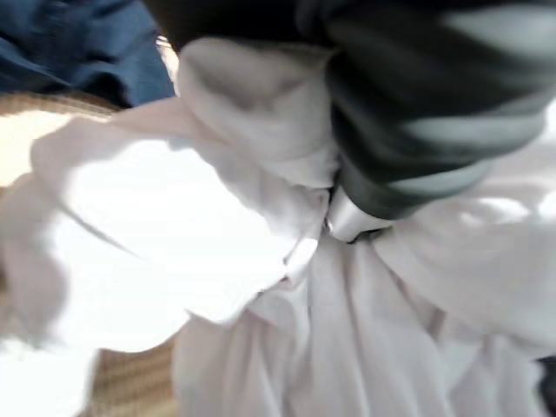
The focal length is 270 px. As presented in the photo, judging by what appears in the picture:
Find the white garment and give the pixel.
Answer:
(218, 244)

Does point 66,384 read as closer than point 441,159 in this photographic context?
No

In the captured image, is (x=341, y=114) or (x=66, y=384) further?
(x=66, y=384)

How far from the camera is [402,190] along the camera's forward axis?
7.3 cm

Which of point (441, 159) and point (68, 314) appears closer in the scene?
point (441, 159)

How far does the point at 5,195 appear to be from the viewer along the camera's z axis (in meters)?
0.09

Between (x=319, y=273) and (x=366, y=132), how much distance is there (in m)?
0.05

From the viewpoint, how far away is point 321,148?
0.07 m

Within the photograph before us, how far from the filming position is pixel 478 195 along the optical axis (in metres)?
0.08

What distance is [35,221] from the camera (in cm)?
8.5

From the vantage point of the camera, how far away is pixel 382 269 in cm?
9.9

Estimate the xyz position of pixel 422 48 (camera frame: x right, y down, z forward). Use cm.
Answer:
(2.4, -3.0, 4.6)

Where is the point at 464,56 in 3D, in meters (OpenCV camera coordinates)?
(0.030, -0.028, 0.045)

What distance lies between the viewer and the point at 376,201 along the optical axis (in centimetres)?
7.7

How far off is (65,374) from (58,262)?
0.06 metres

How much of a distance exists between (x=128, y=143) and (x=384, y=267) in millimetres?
93

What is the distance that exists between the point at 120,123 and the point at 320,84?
0.211 ft

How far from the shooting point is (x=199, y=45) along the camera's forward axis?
70mm
